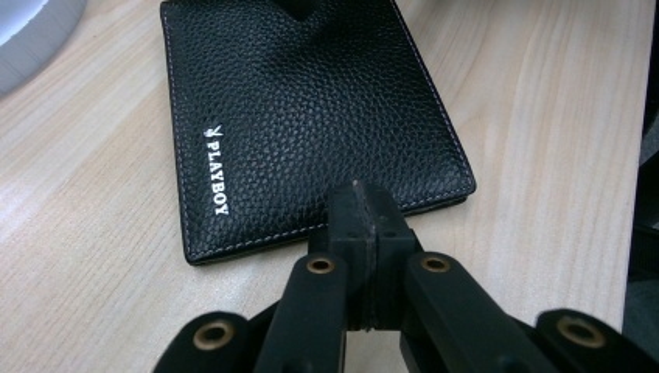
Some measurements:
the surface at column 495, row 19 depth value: 17.3 cm
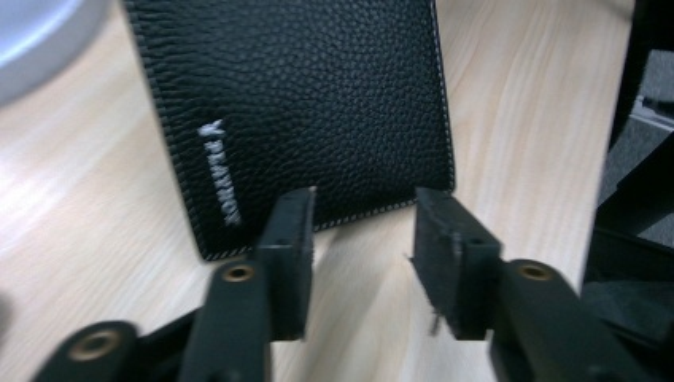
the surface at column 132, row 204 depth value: 13.9 cm
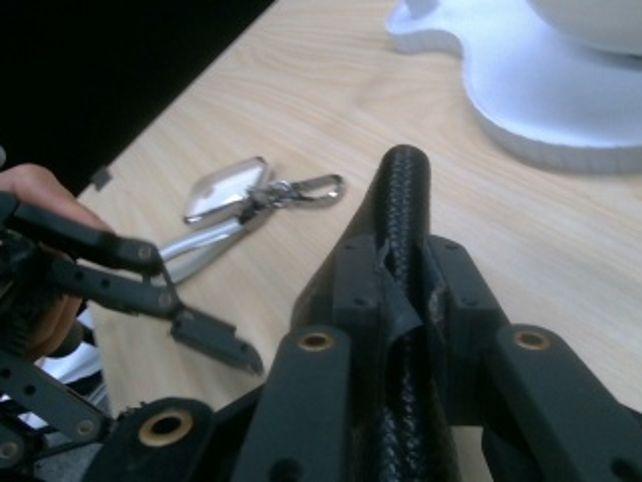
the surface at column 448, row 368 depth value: 7.7 cm
